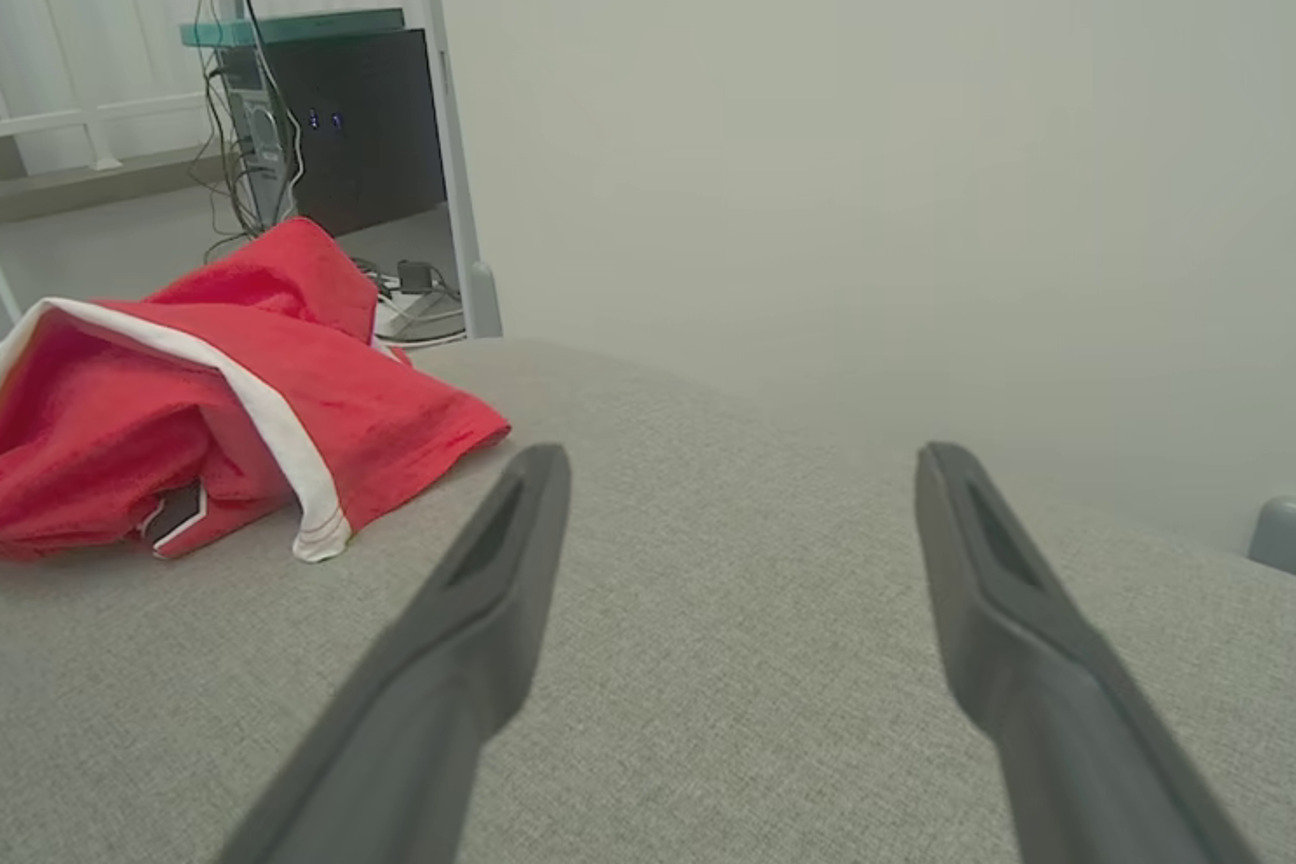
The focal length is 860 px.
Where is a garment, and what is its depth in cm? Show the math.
Location: (152, 427)
Edges: (97, 302), (178, 556)
Size in pixels = √((178 - 97)² + (556 - 302)²) = 267 px
Physical size ≈ 11.2 cm
Depth = focal length · physical size / size in pixels = 860 · 11.2 / 267 = 36.1 cm
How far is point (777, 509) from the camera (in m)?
0.396
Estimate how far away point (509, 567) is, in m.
0.085
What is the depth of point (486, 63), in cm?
102.6
